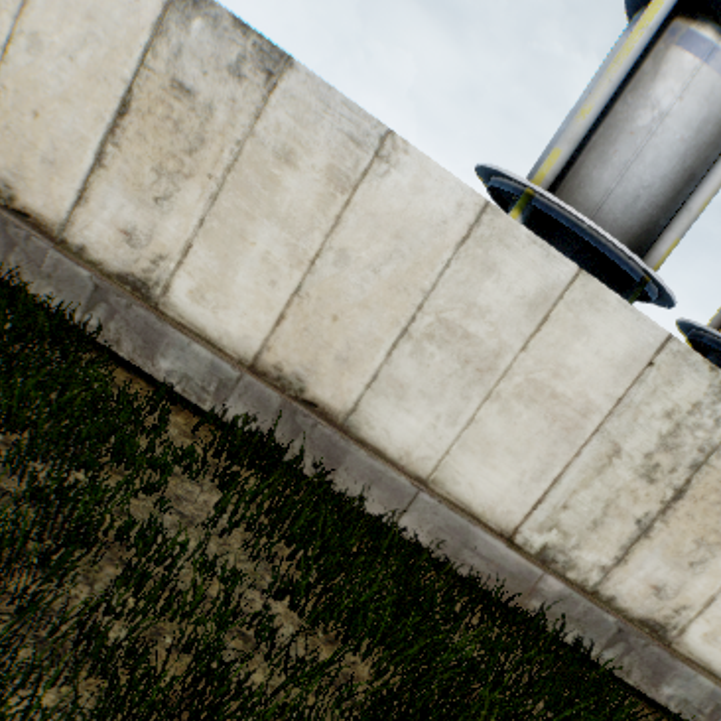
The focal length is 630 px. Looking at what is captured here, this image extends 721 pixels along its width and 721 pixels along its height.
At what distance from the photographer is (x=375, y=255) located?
22.9 ft

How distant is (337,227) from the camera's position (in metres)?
7.00

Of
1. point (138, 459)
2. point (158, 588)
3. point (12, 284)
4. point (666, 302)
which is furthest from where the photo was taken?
point (666, 302)

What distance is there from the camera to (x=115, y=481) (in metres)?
5.45

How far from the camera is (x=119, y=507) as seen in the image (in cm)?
515

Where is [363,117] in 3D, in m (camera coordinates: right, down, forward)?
(0.06, -2.40, 6.83)

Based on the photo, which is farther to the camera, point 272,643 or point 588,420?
point 588,420

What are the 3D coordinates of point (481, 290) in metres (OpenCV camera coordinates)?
(1.32, -0.71, 6.89)

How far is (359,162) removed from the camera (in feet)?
22.6

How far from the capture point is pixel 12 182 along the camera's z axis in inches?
291

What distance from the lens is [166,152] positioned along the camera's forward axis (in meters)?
7.13

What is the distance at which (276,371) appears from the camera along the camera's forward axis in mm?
7302

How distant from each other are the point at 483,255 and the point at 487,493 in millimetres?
2683

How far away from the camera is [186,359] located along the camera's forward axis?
24.2 feet

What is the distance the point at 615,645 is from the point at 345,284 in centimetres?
543

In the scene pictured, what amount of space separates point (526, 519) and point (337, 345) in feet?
9.82

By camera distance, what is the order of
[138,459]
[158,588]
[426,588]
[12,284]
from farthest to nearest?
[12,284] → [426,588] → [138,459] → [158,588]

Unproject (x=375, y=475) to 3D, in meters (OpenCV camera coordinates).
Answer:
(0.19, 1.38, 7.28)

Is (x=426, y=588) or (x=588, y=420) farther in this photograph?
(x=588, y=420)

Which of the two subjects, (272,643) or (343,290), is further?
(343,290)

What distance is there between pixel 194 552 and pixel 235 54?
16.2ft

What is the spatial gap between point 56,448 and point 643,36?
1184cm

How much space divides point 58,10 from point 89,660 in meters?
6.37
